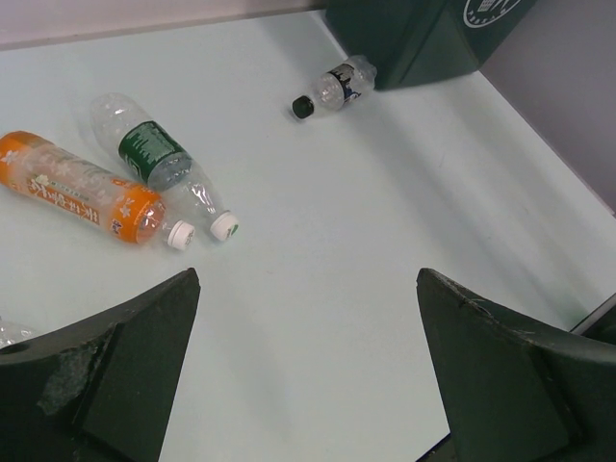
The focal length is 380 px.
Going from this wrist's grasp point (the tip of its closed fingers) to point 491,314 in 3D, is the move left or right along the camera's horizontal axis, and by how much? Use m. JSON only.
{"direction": "right", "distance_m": 0.047}

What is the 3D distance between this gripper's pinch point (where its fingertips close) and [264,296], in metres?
0.295

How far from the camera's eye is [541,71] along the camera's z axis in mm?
719

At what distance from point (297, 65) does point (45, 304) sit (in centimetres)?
50.2

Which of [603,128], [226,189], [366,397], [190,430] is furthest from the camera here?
[603,128]

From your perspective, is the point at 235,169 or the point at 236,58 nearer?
the point at 235,169

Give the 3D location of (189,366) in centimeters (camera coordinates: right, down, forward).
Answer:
(-12.5, 13.5, 38.2)

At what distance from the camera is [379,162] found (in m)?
0.573

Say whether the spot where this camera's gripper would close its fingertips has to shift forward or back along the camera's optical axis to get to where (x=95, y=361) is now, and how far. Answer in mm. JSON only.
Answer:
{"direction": "back", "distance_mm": 67}

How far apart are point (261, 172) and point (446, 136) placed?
333 millimetres

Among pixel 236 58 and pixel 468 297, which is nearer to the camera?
pixel 468 297

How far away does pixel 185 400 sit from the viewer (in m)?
0.367

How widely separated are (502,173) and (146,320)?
2.135ft

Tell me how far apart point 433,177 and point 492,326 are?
533mm

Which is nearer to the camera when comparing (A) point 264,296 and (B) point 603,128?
(A) point 264,296

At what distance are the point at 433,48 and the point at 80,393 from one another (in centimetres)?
65.5

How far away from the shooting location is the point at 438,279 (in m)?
0.125

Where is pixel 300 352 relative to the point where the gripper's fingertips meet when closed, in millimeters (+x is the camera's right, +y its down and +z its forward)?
(-10, 114, 266)

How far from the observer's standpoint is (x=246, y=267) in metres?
0.446

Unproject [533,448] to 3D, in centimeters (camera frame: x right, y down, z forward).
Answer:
(4.3, 4.2, 7.3)

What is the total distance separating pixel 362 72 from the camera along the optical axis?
58.0 centimetres

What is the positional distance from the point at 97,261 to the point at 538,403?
438 millimetres

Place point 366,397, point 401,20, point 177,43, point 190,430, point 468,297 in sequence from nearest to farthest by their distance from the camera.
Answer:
point 468,297
point 190,430
point 366,397
point 401,20
point 177,43

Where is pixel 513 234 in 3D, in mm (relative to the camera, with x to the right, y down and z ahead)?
(309, 0, 570)

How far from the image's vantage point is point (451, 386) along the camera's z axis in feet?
0.363

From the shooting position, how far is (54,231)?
0.412 m

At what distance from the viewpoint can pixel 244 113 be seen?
0.556 meters
